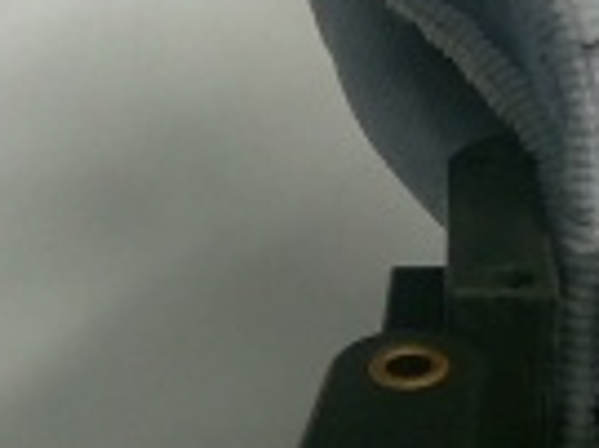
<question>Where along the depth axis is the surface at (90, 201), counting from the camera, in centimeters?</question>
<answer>22.7 centimeters</answer>
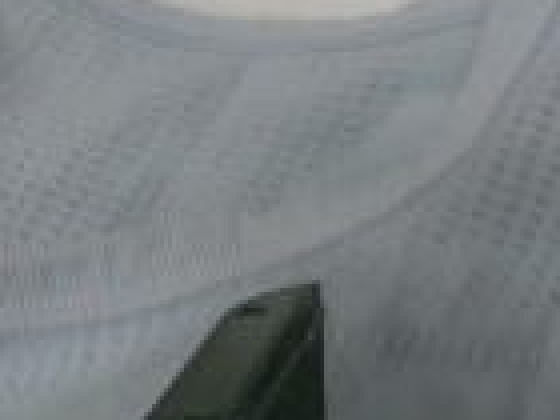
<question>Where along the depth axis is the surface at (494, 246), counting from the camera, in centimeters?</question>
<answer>13.4 centimeters</answer>
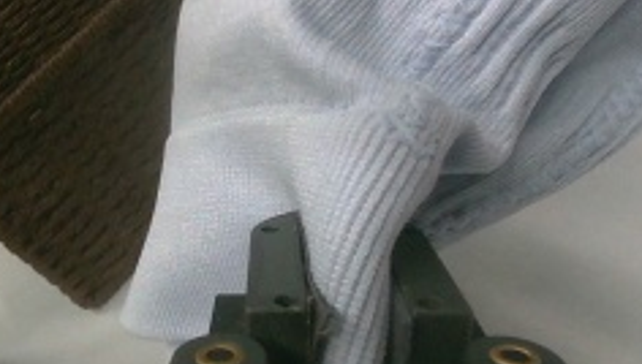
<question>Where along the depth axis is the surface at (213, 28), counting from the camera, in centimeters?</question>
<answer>12.2 centimeters</answer>
